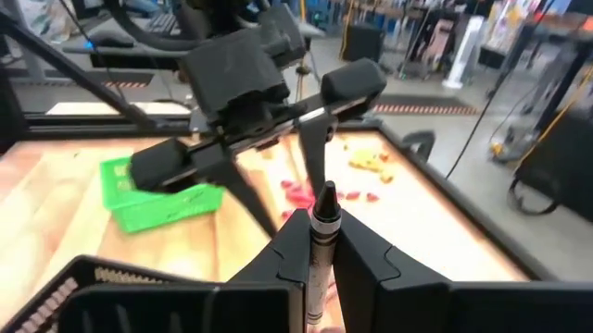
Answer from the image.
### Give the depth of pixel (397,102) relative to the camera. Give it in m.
3.35

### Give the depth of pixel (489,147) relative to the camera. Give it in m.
2.69

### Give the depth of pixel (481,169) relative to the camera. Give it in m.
2.33

